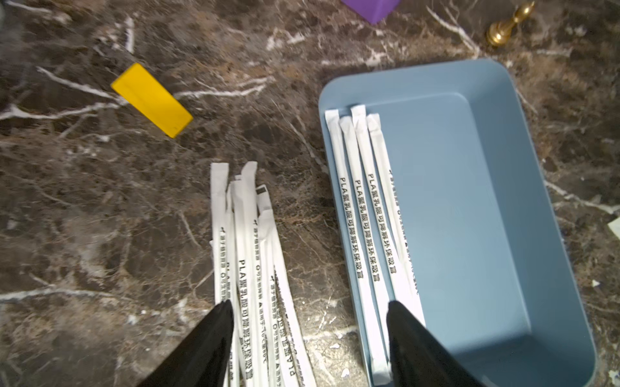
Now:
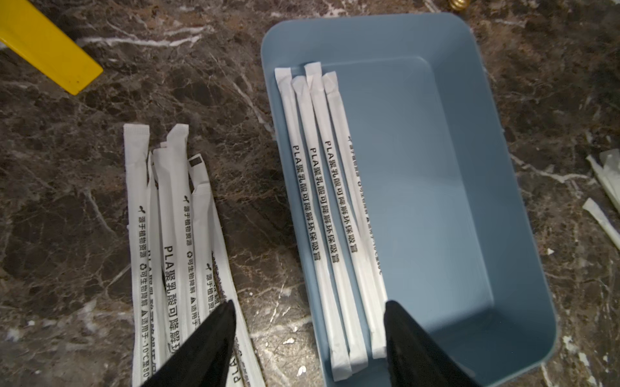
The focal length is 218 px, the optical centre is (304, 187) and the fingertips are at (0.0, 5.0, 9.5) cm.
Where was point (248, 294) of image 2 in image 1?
[301, 303]
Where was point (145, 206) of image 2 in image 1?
[225, 227]
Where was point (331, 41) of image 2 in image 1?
[377, 88]
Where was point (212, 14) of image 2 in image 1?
[273, 66]
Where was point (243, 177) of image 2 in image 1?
[298, 203]
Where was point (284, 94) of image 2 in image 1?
[333, 132]
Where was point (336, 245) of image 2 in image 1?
[377, 266]
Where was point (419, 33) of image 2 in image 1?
[457, 76]
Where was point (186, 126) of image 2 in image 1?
[255, 163]
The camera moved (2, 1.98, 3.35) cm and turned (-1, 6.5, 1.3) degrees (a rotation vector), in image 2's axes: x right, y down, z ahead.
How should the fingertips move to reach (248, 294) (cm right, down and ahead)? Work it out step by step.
Same point in image 1: (301, 303)
Lens distortion: small
Without the rotation = (301, 303) rotated by (1, -6.5, -1.3) degrees = (279, 299)
Disparity in x = 279 - 248 = 31 px
Pixels from centre = 279 - 304 = -25 px
Depth = (focal length × move right - pixels from centre × move ahead) / disparity = (218 × 2 - (-25) × 3.35) / 31 = (436 - (-83.75)) / 31 = 519.75 / 31 = 16.8 cm
Right of the camera ≈ -4.3 cm
Down from the camera ≈ 7.8 cm
From the fingertips = (right, down, depth) - fingertips = (-4.3, 7.8, 16.8) - (0.0, 5.0, 9.5) = (-4.3, 2.8, 7.3) cm
Would the fingertips close on that exact spot? no
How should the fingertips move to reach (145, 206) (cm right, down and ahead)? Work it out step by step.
Same point in image 1: (225, 227)
Lens distortion: small
Without the rotation = (225, 227) rotated by (1, -6.5, -1.3) degrees = (197, 227)
Disparity in x = 197 - 145 = 52 px
Pixels from centre = 197 - 304 = -107 px
Depth = (focal length × move right - pixels from centre × move ahead) / disparity = (218 × 2 - (-107) × 3.35) / 52 = (436 - (-358.45)) / 52 = 794.45 / 52 = 15.3 cm
Right of the camera = (x - centre x) × depth / focal length = (145 - 304) × 15.3 / 218 = -11.2 cm
Down from the camera = (y - centre y) × depth / focal length = (206 - 187) × 15.3 / 218 = 1.3 cm
From the fingertips = (right, down, depth) - fingertips = (-11.2, 1.3, 15.3) - (0.0, 5.0, 9.5) = (-11.2, -3.7, 5.8) cm
Would the fingertips close on that exact spot? no
